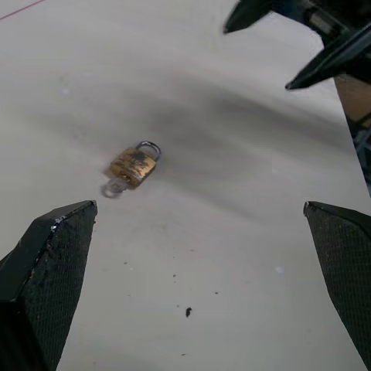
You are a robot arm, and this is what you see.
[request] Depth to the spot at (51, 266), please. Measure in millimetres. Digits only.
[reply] 67
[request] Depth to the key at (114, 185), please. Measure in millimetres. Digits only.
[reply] 193
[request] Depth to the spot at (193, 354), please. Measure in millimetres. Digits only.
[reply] 140
